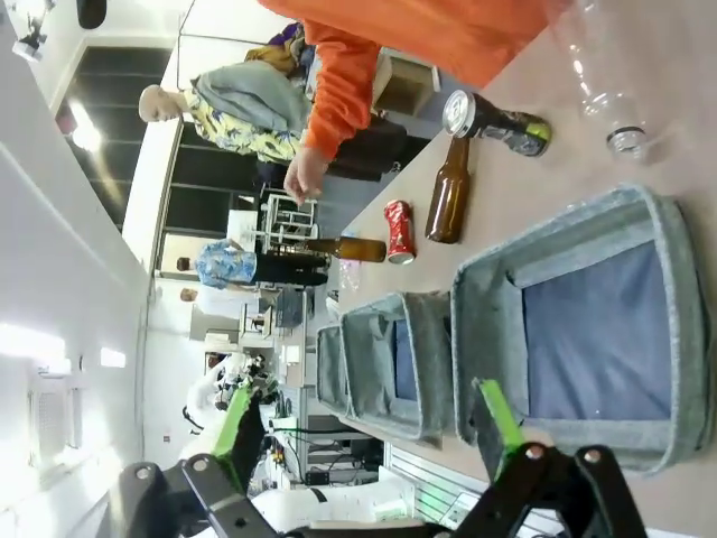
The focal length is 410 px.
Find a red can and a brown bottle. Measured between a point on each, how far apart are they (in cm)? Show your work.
Red can: at (397, 212), depth ≈ 79.7 cm
Brown bottle: at (444, 224), depth ≈ 61.1 cm
Difference in the image plane ≈ 7.4 cm
Depth difference = 79.7 - 61.1 = 18.6 cm
Straight-line distance = √(difference in the image plane² + depth difference²) = √(7.4² + 18.6²) = 20.0 cm
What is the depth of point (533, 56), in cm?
46.1
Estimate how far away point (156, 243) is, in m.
5.357
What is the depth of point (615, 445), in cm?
30.0
